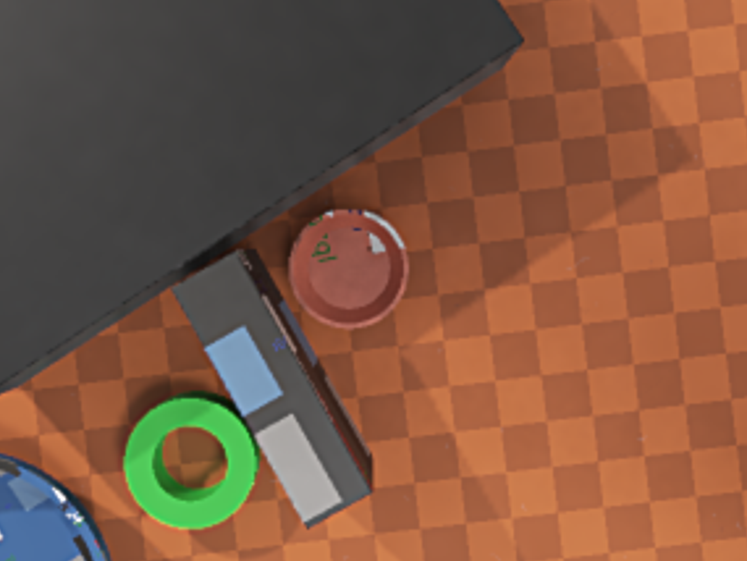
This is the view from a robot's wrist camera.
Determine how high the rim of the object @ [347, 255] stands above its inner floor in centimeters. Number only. 1.0
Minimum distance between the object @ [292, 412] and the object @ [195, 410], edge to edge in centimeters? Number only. 1.1
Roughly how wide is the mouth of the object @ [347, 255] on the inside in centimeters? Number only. 4.7
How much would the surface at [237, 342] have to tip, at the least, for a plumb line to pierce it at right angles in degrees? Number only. 0
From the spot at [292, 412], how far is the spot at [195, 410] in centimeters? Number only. 6.1
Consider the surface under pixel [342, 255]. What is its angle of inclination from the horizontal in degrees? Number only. 0
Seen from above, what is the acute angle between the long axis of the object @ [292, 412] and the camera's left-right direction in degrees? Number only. 60
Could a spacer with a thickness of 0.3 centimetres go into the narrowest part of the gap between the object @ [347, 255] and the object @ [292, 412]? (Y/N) Y
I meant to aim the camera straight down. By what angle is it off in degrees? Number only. 3
